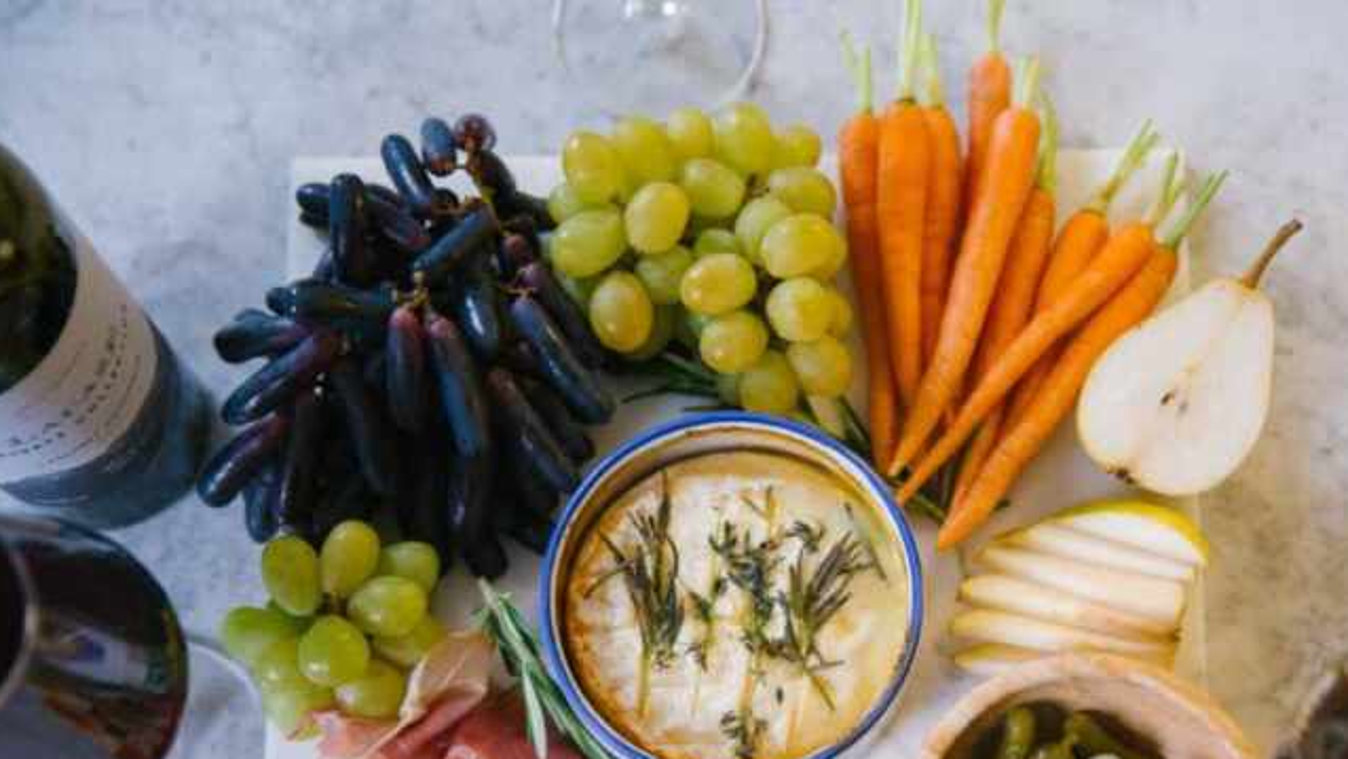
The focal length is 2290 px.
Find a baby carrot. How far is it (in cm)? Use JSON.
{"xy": [869, 252], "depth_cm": 78.3}
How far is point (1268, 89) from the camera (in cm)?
83.6
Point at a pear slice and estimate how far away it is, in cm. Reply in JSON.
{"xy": [1186, 387], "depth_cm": 73.7}
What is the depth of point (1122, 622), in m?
0.742
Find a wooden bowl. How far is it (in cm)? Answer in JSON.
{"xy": [1186, 755], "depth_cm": 71.0}
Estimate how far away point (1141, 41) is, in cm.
84.0
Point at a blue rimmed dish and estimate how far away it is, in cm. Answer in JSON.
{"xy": [637, 472], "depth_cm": 74.2}
